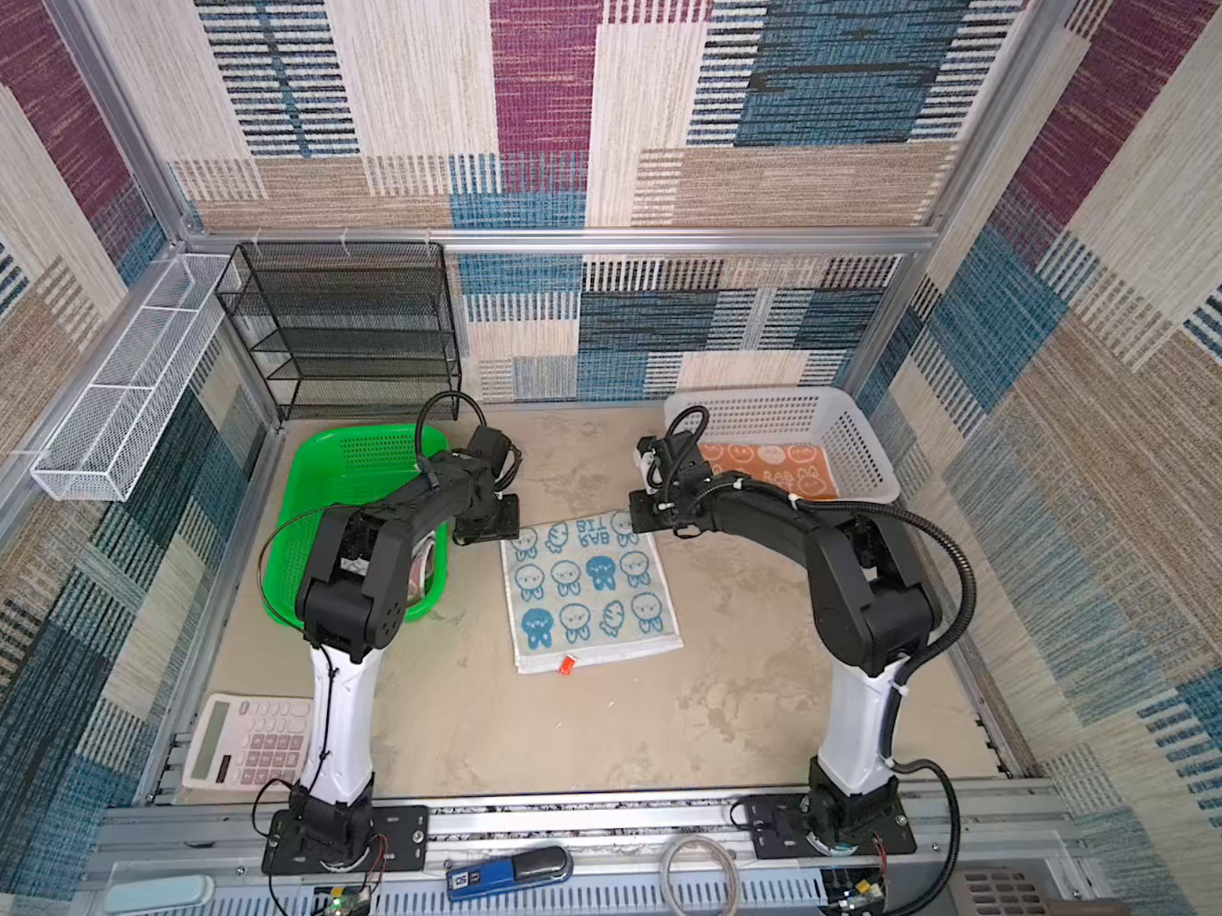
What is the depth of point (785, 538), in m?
0.619
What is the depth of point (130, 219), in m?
0.847
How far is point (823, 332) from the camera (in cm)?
114.5
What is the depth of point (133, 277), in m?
0.853
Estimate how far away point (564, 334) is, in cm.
114.1
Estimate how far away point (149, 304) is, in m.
0.832
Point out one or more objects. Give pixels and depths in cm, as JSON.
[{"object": "black wire mesh shelf", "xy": [343, 329], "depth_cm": 111.6}, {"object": "white desk calculator", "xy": [240, 742], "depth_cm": 80.9}, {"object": "white wire mesh tray", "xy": [103, 443], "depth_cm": 71.9}]
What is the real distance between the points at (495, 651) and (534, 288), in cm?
62.1
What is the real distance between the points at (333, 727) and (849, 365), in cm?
112.3
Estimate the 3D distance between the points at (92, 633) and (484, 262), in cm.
78.1
